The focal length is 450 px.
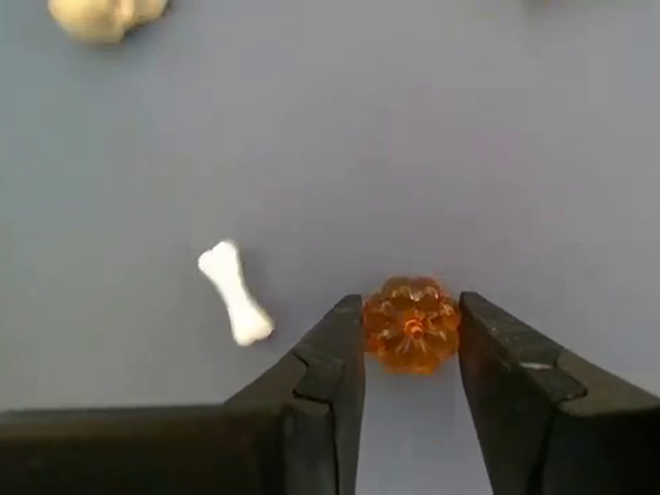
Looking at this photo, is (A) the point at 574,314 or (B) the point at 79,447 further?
(A) the point at 574,314

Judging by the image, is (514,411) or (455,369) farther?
(455,369)

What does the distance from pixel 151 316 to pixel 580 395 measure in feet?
0.317

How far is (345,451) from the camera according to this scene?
0.232ft

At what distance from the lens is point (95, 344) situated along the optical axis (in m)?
0.116

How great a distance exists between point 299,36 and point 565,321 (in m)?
0.097

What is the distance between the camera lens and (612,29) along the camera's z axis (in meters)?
0.104

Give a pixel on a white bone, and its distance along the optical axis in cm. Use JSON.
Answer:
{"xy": [235, 292], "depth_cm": 11.0}

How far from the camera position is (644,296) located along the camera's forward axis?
0.106 metres

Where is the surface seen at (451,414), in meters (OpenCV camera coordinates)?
(0.031, 0.042, 0.111)

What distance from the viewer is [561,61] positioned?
105mm

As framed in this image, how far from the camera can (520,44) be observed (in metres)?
0.106

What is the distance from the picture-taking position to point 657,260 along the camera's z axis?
105mm

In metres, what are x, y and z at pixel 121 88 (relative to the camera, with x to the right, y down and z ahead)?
(-0.051, -0.039, 0.113)

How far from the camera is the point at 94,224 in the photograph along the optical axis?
0.377 feet

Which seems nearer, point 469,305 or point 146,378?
point 469,305

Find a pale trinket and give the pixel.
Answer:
[102,14]

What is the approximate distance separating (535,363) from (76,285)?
10.7 centimetres

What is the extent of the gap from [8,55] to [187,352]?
0.279ft
